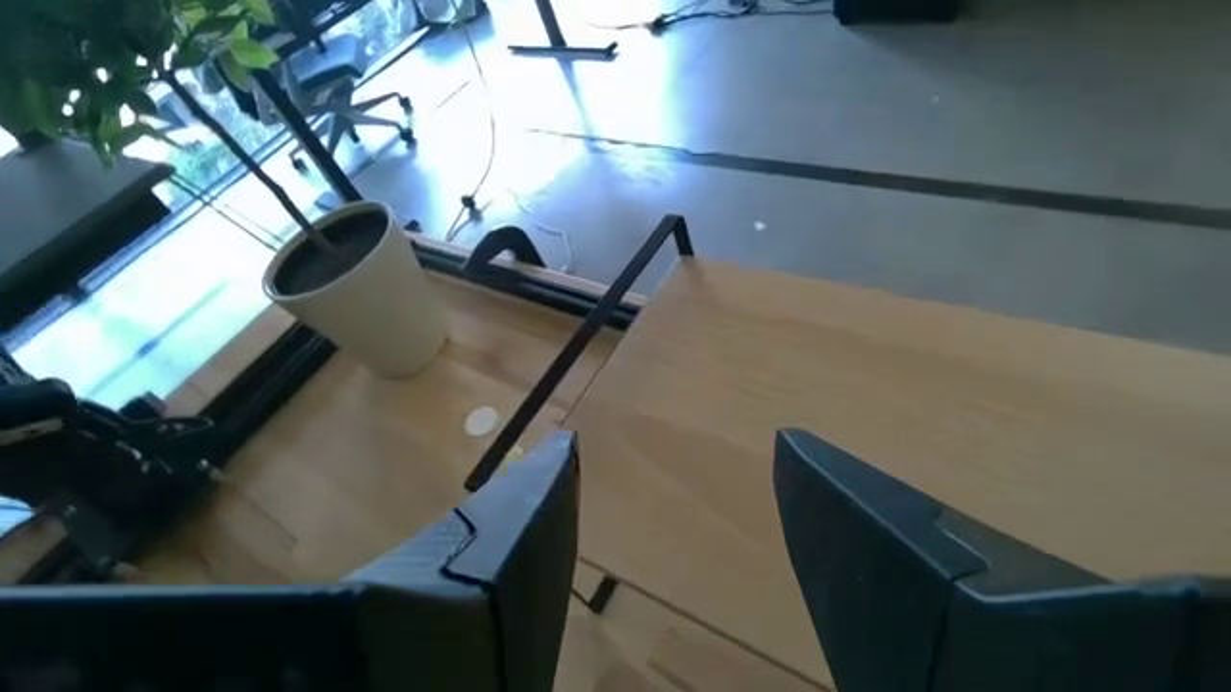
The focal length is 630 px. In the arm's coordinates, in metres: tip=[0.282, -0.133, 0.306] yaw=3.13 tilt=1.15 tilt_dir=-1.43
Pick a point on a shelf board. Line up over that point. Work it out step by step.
Shelf board: at (924, 406)
Where the gripper would land: below the picture
Offset right in the picture ≈ 0.079 m
Offset up in the picture ≈ 0.122 m
Picture right, in the arm's axes = (cos(yaw), sin(yaw)) = (cos(3.13), sin(3.13)) = (-1.000, 0.012)
Picture up, in the arm's axes = (-sin(yaw), cos(yaw)) = (-0.012, -1.000)
Move = offset right * picture right + offset up * picture up = 0.079 * (-1.000, 0.012) + 0.122 * (-0.012, -1.000) = (-0.080, -0.121) m
Goal = tip + move = (0.282, -0.133) + (-0.080, -0.121) = (0.202, -0.254) m
Distance to move = sqrt((-0.080)^2 + (-0.121)^2) = 0.145 m
Lined up before moving (within 0.02 m)? 0.145 >= 0.02, so no
